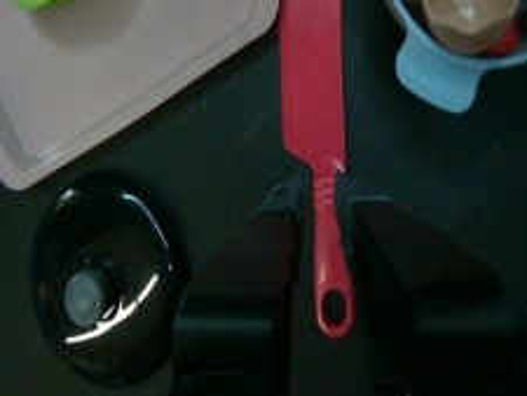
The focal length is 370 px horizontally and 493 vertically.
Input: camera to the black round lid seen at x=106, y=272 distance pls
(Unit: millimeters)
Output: 236 millimeters
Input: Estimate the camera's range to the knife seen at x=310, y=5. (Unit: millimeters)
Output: 238 millimeters
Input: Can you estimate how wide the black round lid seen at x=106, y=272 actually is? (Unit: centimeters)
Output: 10.3 centimeters
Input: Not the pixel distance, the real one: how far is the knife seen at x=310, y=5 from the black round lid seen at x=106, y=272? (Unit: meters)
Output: 0.185 meters
